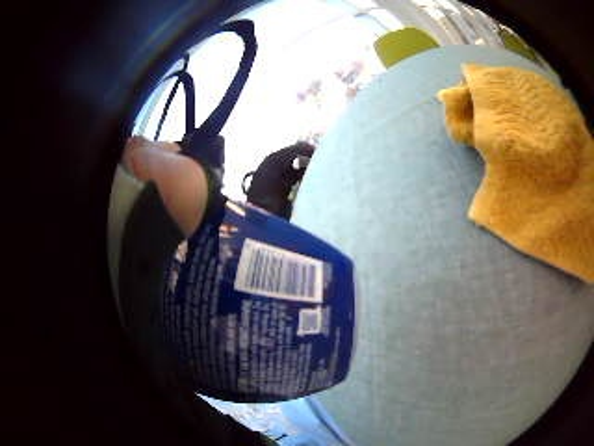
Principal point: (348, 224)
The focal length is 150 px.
how far behind the point at (398, 292), depth-wise, is the point at (331, 181)? Answer: 17.9 centimetres
how far behind the point at (435, 216), depth-wise, is the point at (357, 266)? Answer: 6.3 centimetres
Estimate depth: the point at (396, 311). Answer: 12.5 centimetres
Please tell me the depth of the point at (385, 352) as seen from the camera. Answer: 11.4 centimetres
camera to the point at (411, 240) distance pls Answer: 13.7 centimetres
Measure how far the point at (398, 292) and the point at (357, 266) are from each other. Answer: 6.7 centimetres
The point at (331, 181) from the point at (396, 311), distance? Answer: 26.6 centimetres
